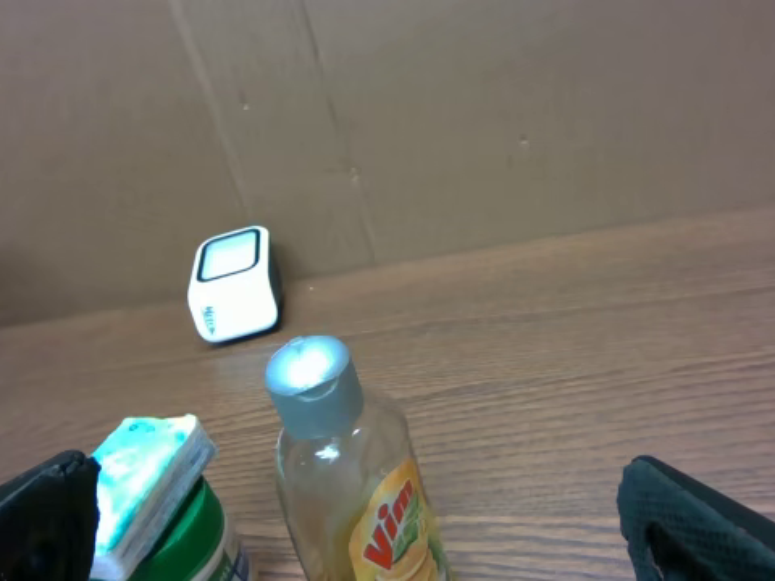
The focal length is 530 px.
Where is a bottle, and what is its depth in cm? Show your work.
Location: (351, 489)
Edges: (279, 487), (410, 448)
Apparent size = sqrt((410 - 279)^2 + (487 - 448)^2) = 137 px
Real size ≈ 5.1 cm
Depth = focal length * real size / apparent size = 530 * 5.1 / 137 = 19.7 cm
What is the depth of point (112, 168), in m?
0.669
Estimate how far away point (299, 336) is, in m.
0.547
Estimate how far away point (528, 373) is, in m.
0.399
